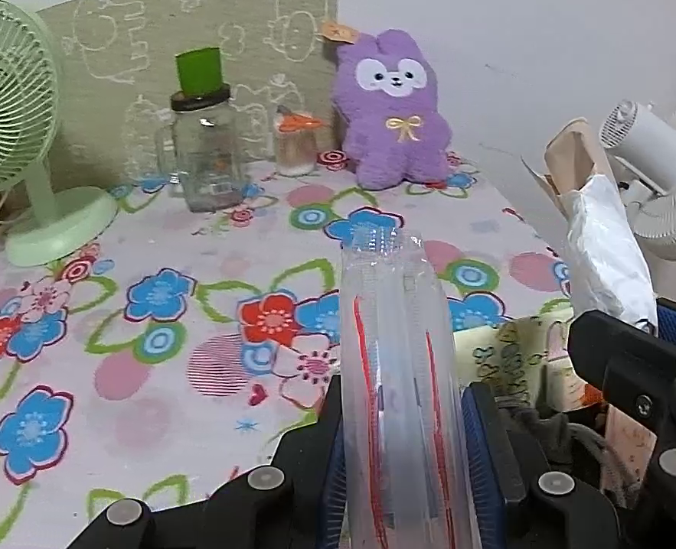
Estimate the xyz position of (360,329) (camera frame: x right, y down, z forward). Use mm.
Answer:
(5, 12, 103)

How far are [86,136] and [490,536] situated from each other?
0.699 m

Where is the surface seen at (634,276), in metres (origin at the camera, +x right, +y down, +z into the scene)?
(0.080, 0.001, 0.110)

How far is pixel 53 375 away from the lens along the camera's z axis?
34.7 cm

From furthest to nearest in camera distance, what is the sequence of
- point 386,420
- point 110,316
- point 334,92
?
point 334,92 → point 110,316 → point 386,420

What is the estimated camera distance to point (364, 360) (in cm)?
10.0

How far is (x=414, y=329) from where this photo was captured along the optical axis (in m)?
0.104

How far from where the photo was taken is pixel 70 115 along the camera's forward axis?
1.869 feet

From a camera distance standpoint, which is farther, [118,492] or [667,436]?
[118,492]

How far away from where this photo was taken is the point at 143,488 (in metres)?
0.265

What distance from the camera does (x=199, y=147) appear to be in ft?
1.635

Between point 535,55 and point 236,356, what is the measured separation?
62.8 centimetres

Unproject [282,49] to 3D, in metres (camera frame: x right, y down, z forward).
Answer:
(-0.083, -0.302, 0.584)

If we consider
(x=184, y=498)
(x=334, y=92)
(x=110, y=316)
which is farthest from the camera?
(x=334, y=92)

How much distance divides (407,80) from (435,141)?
8.4 centimetres

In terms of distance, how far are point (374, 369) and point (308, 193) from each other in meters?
0.486

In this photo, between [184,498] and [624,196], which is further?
[624,196]

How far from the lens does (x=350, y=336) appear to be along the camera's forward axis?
104 millimetres

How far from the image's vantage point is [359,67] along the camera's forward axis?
54.8 cm

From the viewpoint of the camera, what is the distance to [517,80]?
0.661 metres

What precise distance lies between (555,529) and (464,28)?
686 mm

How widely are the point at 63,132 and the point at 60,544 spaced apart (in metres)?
0.557

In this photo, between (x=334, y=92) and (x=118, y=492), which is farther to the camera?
(x=334, y=92)
